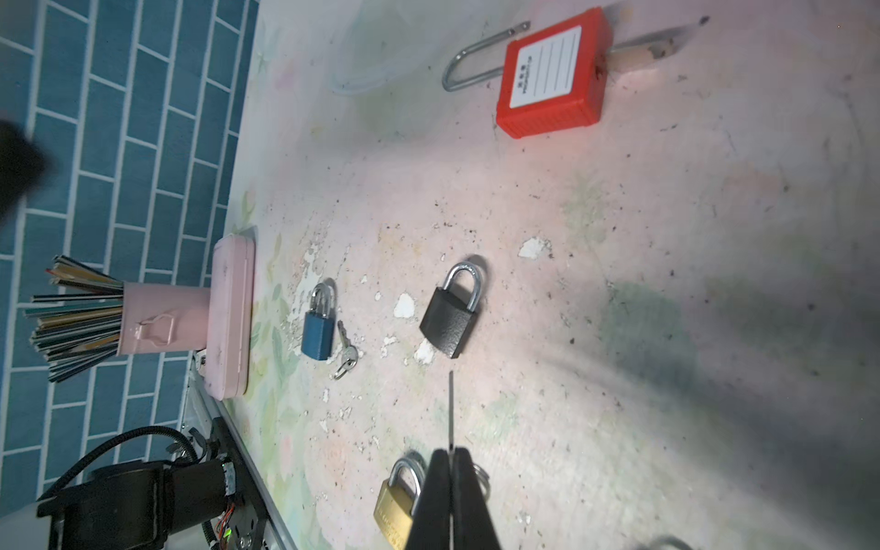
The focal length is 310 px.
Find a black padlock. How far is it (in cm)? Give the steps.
Position in the image: (449, 314)
Edge pixels: (435, 347), (474, 264)
Size in the image = sqrt((474 - 435)**2 + (347 - 264)**2) = 92 px
True size ~ 5.1 cm
Depth = focal length * true size / size in the image = 310 * 5.1 / 92 = 17.2 cm
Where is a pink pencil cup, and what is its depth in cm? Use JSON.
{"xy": [162, 323], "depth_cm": 41.2}
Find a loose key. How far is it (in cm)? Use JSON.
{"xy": [345, 352], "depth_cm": 26.0}
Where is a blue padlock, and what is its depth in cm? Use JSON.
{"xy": [317, 328], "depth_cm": 27.5}
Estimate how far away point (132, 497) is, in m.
0.310
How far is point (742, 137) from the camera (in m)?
0.112
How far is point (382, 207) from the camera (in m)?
0.247
